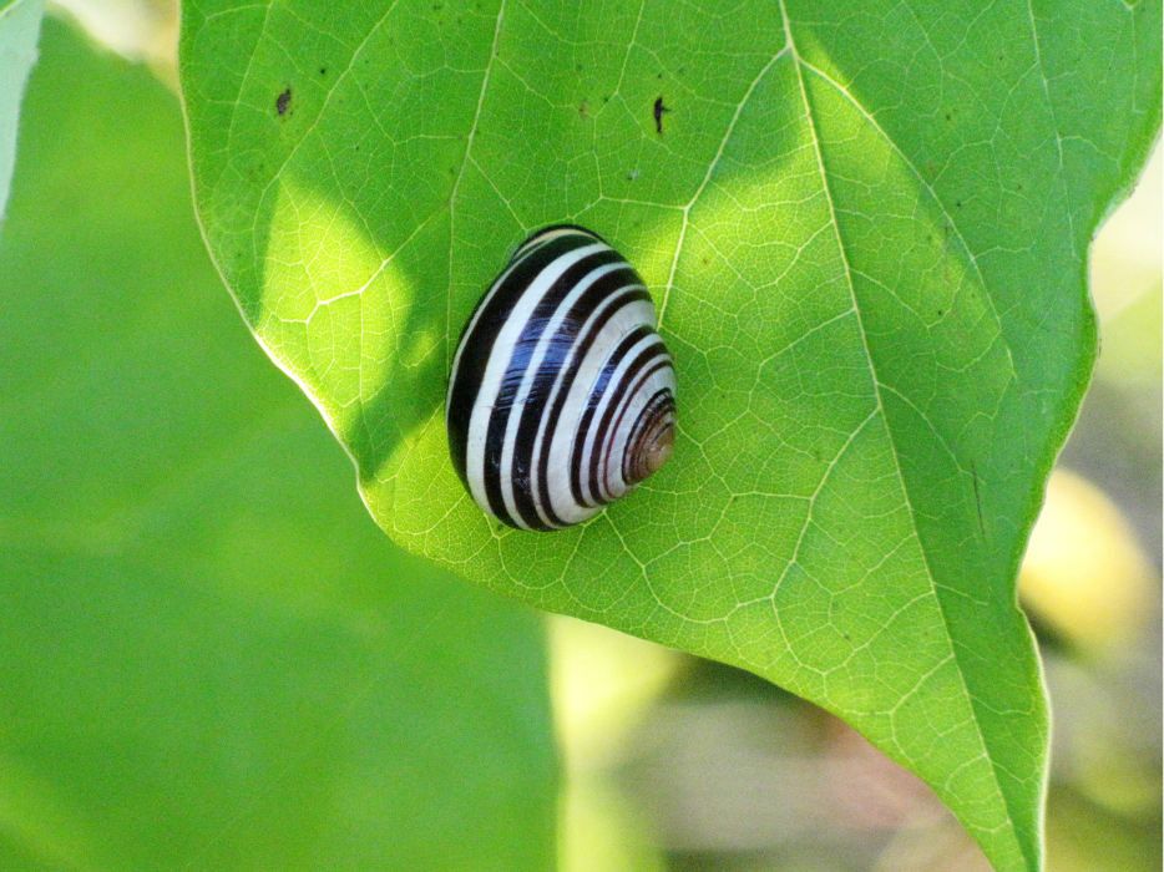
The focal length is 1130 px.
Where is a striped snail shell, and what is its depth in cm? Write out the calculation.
Pixel: (560, 384)
Edges: (537, 528), (585, 229)
Apparent span = √((585 − 537)² + (528 − 229)²) = 303 px
True span ≈ 2.0 cm
Depth = focal length × true span ÷ apparent span = 1130 × 2.0 ÷ 303 = 7.5 cm
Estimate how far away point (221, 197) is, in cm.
6.8
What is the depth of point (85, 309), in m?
0.097
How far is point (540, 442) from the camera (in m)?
0.077
